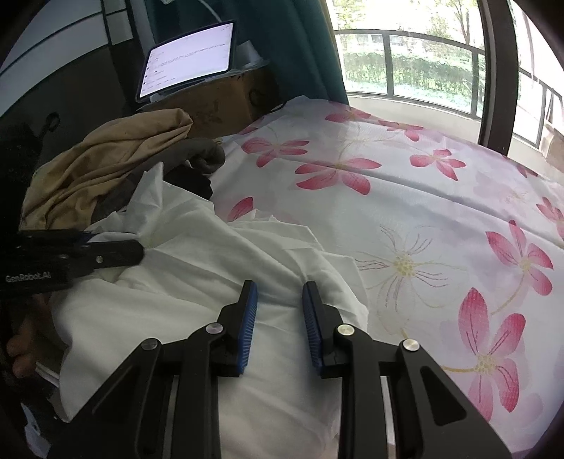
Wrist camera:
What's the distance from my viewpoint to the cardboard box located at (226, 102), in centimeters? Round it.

36

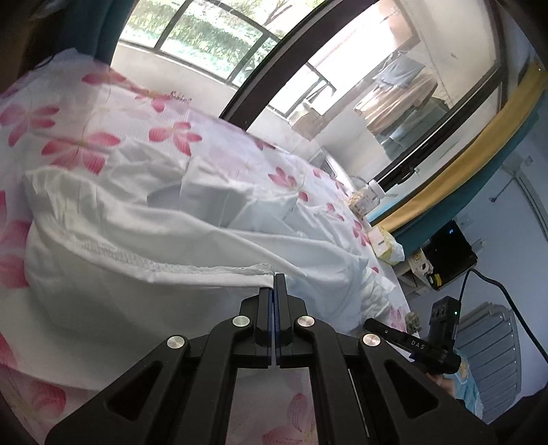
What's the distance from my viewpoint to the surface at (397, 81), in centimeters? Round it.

106

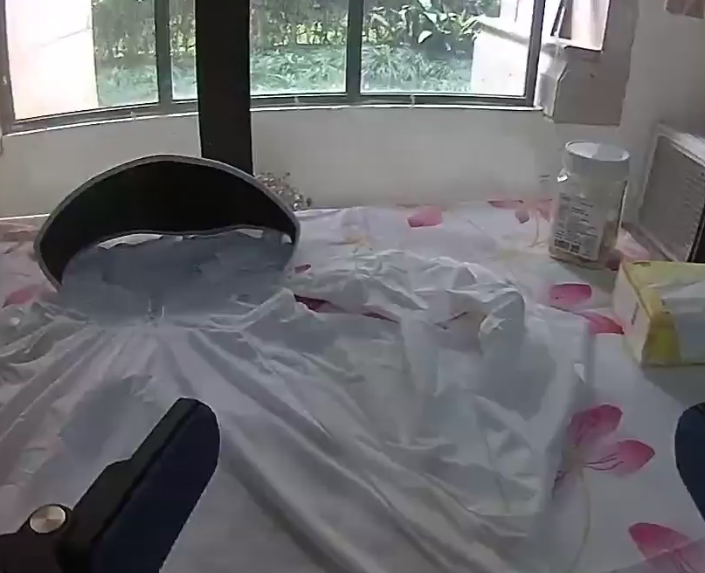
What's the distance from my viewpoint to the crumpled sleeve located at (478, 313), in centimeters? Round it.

44

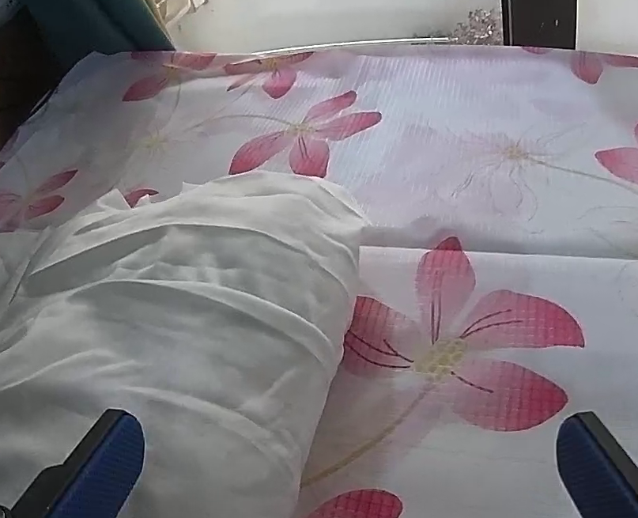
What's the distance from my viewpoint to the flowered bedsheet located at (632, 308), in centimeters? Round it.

18

